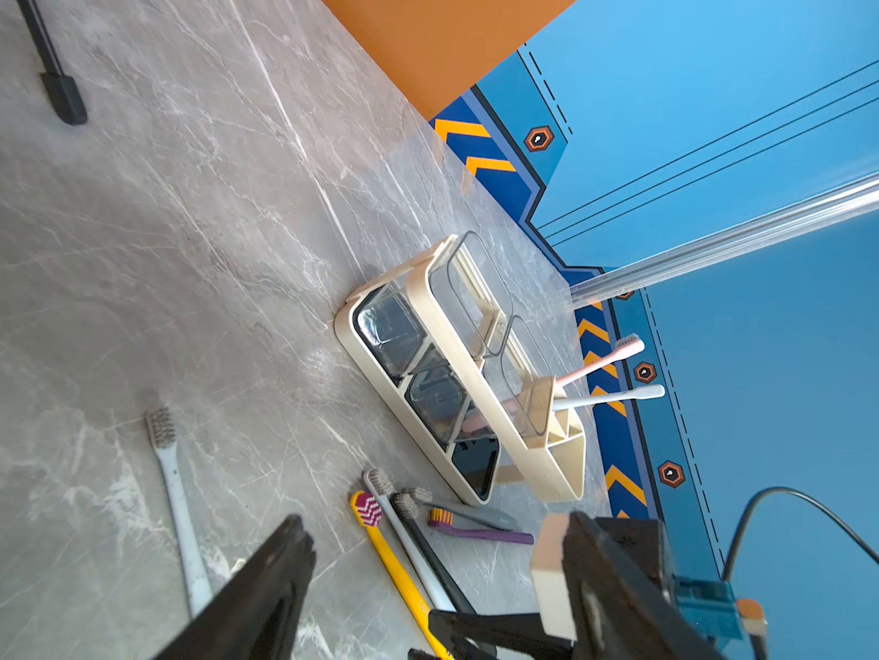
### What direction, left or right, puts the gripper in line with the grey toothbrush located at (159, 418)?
left

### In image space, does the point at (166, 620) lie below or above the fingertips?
below

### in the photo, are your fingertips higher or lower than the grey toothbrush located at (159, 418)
lower

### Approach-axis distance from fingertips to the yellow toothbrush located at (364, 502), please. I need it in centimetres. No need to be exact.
12cm

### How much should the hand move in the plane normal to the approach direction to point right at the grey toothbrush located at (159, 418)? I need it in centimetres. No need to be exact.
15cm left and 4cm down

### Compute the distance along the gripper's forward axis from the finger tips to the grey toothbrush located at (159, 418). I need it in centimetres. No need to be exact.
9cm

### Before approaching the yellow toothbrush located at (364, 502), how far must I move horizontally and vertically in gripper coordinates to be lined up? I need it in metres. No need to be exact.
0.05m left and 0.13m down

